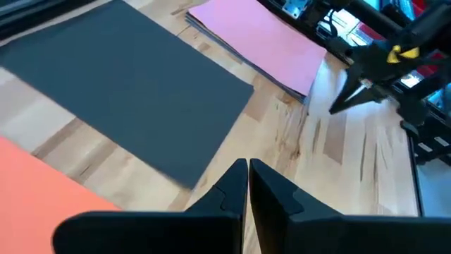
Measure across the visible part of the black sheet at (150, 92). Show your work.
Physical size ≈ 30.3 cm
Edges: (51, 27), (222, 140)
Apparent size = √((222 − 51)² + (140 − 27)²) = 205 px
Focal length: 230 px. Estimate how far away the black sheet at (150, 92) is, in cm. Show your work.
Depth = focal length × physical size / apparent size = 230 × 30.3 / 205 = 34.0 cm
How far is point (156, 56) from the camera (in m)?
0.383
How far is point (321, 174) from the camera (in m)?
0.393
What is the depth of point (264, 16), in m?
0.586
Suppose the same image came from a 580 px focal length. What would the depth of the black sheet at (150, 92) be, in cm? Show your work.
Depth = focal length × physical size / apparent size = 580 × 30.3 / 205 = 85.7 cm
